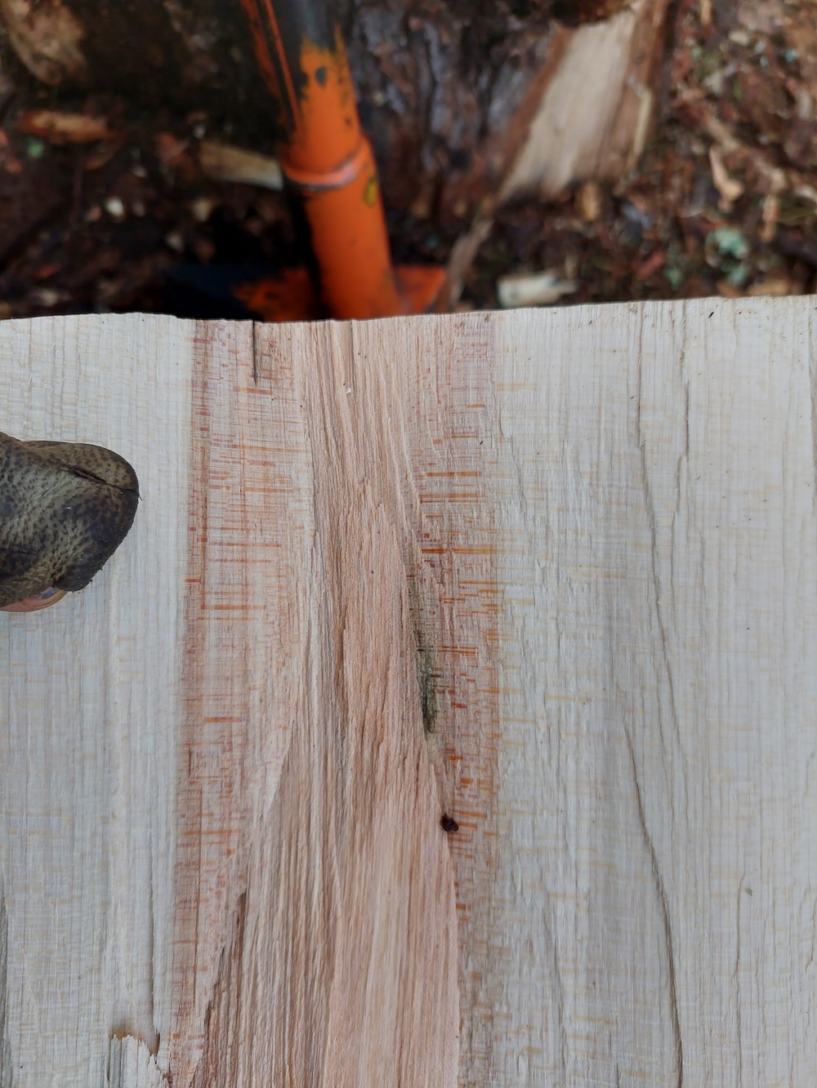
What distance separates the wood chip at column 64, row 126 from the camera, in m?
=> Around 0.521 metres.
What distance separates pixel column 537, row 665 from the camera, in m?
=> Around 0.337 metres.
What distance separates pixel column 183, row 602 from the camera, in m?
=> Around 0.343 metres.
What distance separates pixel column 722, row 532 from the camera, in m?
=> Around 0.329 metres.
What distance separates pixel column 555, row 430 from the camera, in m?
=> Around 0.338 metres.
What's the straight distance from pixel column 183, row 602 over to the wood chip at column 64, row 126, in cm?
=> Close to 31.6 centimetres.
